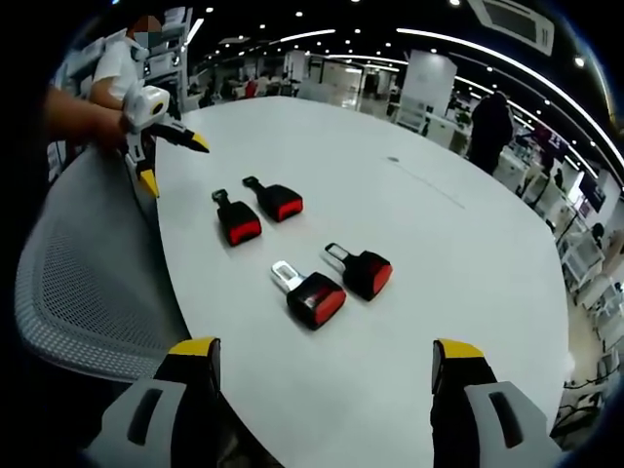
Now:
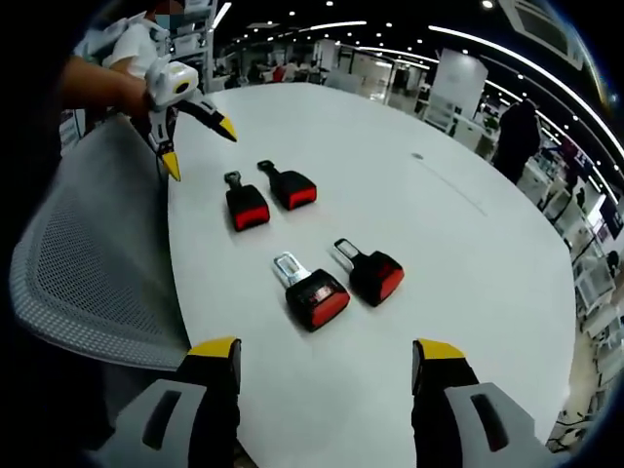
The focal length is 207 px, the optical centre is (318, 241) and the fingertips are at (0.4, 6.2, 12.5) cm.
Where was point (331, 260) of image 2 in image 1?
[323, 264]
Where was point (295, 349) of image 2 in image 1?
[299, 349]
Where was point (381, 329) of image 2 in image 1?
[377, 322]
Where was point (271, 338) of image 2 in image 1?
[276, 341]
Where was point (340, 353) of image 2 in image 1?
[341, 349]
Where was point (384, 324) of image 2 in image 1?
[380, 317]
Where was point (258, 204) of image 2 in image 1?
[250, 218]
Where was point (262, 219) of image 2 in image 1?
[255, 233]
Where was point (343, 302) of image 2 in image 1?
[340, 300]
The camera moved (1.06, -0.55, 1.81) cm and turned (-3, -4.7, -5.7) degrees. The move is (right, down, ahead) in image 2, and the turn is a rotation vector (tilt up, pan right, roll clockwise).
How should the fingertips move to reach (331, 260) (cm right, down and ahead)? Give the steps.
Same point in image 1: (323, 264)
Lens distortion: small
With the camera's turn undone = (323, 264) rotated by (3, 4.7, 5.7) degrees = (338, 254)
Shift in x = 338 - 331 = 7 px, too small to triangulate
Depth by eye ~ 25.2 cm
Right of the camera = (x - centre x) * depth / focal length = (331 - 318) * 25.2 / 207 = 1.6 cm
Down from the camera = (y - centre y) * depth / focal length = (260 - 241) * 25.2 / 207 = 2.3 cm
From the fingertips = (right, down, depth) - fingertips = (1.6, 2.3, 25.2) - (0.4, 6.2, 12.5) = (1.2, -3.9, 12.7) cm
Would closing now pinch that exact spot? no
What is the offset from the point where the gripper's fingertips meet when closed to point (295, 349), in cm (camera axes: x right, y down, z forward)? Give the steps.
Same point in image 1: (299, 349)
Lens distortion: small
With the camera's turn undone = (299, 349) rotated by (3, 4.7, 5.7) degrees = (307, 333)
Shift in y = 333 - 349 = -16 px
Pixels from centre = 333 - 241 = 92 px
Depth = (focal length * move down - pixels from centre * move ahead) / shift = (207 * (-0.55) - 92 * 1.81) / (-16) = (-113.85 - 166.52) / (-16) = -280.37 / (-16) = 17.5 cm
Right of the camera ~ -2.1 cm
Down from the camera ~ 10.1 cm
From the fingertips = (right, down, depth) - fingertips = (-2.1, 10.1, 17.5) - (0.4, 6.2, 12.5) = (-2.5, 3.9, 5.0) cm
Would closing now pinch that exact spot? no
